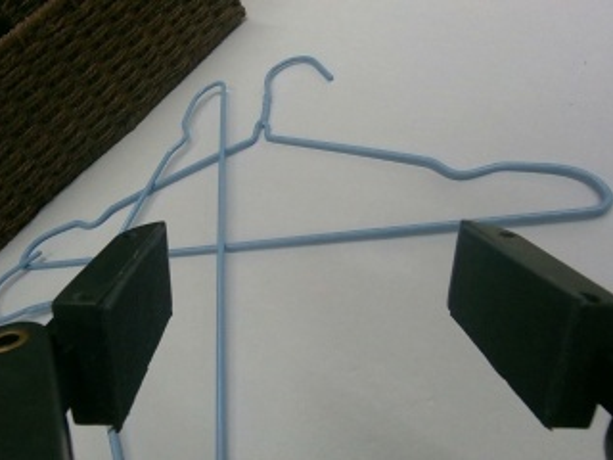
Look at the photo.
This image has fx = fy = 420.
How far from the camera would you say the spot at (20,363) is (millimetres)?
Around 57 mm.
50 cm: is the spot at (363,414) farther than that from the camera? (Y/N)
N.
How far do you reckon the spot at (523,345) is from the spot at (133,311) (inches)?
Around 2.9 in.
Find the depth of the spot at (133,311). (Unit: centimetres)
Around 7.5 cm.
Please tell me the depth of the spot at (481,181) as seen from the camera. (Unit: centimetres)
Around 24.4 cm.
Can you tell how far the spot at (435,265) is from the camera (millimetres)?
Around 221 mm.
